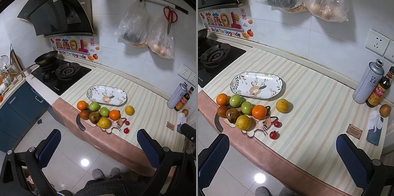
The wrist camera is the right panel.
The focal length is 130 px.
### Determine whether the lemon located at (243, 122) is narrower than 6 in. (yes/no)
Yes

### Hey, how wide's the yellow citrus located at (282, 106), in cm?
5.8

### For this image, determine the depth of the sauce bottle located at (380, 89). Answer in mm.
448

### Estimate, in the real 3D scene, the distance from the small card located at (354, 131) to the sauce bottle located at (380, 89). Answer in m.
0.222

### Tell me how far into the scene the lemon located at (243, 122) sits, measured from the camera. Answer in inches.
19.2

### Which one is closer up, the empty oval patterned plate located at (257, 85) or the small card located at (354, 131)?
small card

